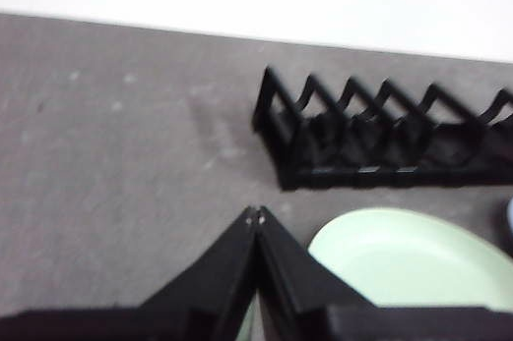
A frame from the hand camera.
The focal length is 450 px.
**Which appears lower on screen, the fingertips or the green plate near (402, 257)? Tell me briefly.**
The green plate near (402, 257) is lower in the photo.

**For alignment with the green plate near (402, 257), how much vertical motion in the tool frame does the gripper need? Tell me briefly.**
About 161 mm down.

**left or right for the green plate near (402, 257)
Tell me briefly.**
I'd say right.

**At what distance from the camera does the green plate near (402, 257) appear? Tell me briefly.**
I'd say 378 mm.

